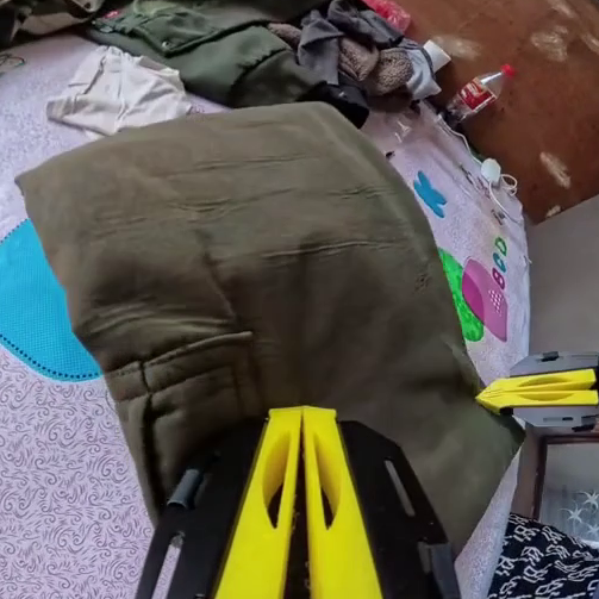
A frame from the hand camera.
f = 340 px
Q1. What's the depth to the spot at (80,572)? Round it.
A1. I'd say 12 cm.

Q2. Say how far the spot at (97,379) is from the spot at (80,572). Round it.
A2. Roughly 12 cm.

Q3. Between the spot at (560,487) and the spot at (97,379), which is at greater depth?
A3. The spot at (560,487) is the farther one.

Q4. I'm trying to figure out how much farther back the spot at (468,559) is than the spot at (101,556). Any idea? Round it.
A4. Close to 14 cm.

